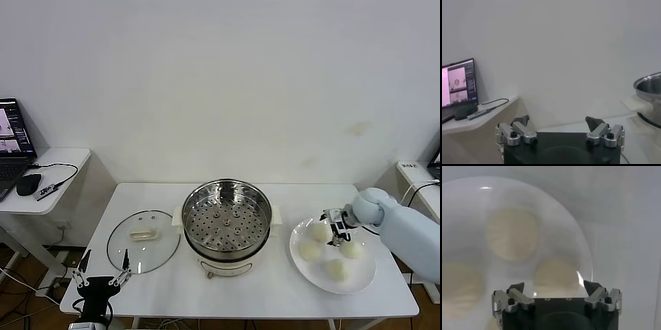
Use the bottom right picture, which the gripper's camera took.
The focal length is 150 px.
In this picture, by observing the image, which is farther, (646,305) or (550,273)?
(646,305)

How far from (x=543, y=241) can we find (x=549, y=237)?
13mm

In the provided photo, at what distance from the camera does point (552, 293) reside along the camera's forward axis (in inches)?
10.22

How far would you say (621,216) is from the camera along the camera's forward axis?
0.323 meters

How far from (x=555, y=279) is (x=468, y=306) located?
0.144 m

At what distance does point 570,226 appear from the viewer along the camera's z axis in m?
0.253

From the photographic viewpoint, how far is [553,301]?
159 mm

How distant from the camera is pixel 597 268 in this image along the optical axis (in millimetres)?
305

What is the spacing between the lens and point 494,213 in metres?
0.222

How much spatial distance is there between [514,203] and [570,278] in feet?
0.522

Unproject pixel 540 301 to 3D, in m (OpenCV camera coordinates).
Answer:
(-0.012, 0.058, 0.158)

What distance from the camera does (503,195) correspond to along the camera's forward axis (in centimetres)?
21.8

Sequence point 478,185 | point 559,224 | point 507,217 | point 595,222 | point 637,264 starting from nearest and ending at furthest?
1. point 478,185
2. point 507,217
3. point 559,224
4. point 595,222
5. point 637,264

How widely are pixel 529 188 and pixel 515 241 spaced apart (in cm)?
8.6

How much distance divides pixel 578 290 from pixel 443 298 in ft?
0.704

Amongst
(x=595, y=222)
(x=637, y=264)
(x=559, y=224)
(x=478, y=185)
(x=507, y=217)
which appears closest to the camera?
(x=478, y=185)

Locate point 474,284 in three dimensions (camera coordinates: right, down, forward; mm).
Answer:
(-117, 55, 217)

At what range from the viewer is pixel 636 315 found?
0.350m

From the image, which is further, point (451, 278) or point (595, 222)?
point (595, 222)

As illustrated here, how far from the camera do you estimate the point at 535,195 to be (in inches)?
9.06

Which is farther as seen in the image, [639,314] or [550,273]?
[639,314]

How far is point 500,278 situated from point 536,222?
0.109 m

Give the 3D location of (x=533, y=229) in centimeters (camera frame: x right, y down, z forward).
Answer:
(-3.1, -3.1, 24.5)
